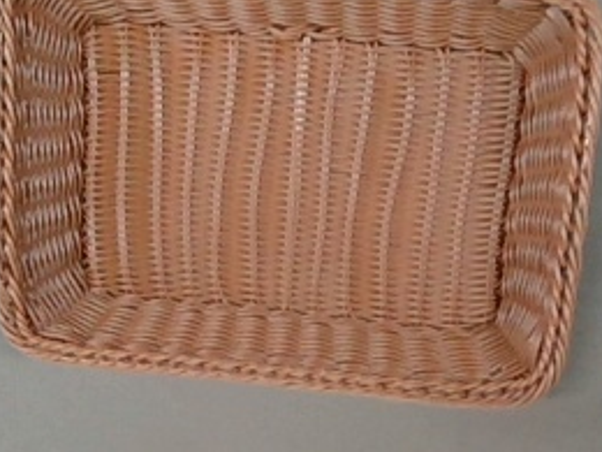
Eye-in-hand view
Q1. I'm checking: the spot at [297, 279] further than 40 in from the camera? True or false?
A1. false

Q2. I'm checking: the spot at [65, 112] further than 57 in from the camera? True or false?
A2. false

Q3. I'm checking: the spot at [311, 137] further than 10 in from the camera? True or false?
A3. true

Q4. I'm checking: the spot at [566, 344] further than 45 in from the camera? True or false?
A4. false

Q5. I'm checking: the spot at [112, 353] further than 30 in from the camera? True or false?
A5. false

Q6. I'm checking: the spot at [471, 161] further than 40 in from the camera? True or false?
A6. false

